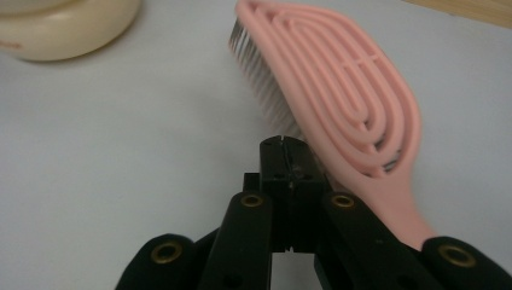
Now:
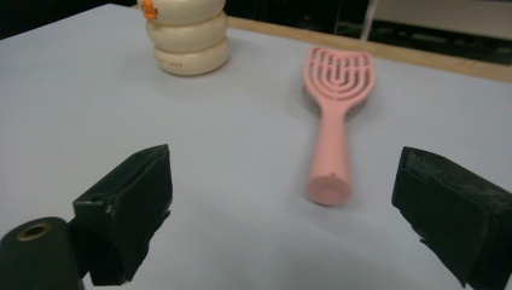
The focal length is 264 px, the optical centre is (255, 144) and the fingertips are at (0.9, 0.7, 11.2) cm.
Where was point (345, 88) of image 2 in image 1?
[381, 133]
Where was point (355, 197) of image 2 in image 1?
out of view
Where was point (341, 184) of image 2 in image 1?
out of view
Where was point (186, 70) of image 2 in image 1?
[39, 54]
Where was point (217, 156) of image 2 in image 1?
out of view
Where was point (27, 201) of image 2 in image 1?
out of view
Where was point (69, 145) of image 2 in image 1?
out of view
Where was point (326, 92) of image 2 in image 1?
[353, 152]
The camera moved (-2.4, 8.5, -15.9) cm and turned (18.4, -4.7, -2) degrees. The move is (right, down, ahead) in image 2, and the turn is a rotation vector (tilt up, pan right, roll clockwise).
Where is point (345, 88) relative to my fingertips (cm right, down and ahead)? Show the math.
Match in image 1: (381, 133)
Lens distortion: small
With the camera's turn undone = (381, 133) rotated by (-18.4, 4.7, 2) degrees = (414, 227)
Shift in y = 227 - 88 = 139 px
Pixels from centre = 227 - 144 = 83 px
Depth = (focal length * move down - pixels from centre * move ahead) / shift = (264 * 8.5 - 83 * (-15.9)) / 139 = (2244 - (-1319.7)) / 139 = 3563.7 / 139 = 25.6 cm
Right of the camera = (x - centre x) * depth / focal length = (345 - 255) * 25.6 / 264 = 8.7 cm
Down from the camera = (y - centre y) * depth / focal length = (88 - 144) * 25.6 / 264 = -5.4 cm
From the fingertips = (right, down, depth) - fingertips = (8.7, -5.4, 25.6) - (0.9, 0.7, 11.2) = (7.8, -6.1, 14.4) cm
Between the fingers? no
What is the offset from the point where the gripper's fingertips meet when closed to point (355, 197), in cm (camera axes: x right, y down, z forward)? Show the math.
Match in image 1: out of view, so can't triangulate
Estimated depth: about 20.4 cm
Right of the camera = (x - centre x) * depth / focal length = (355 - 255) * 20.4 / 264 = 7.7 cm
Down from the camera = (y - centre y) * depth / focal length = (197 - 144) * 20.4 / 264 = 4.1 cm
From the fingertips = (right, down, depth) - fingertips = (7.7, 4.1, 20.4) - (0.9, 0.7, 11.2) = (6.8, 3.4, 9.2) cm
Between the fingers? no
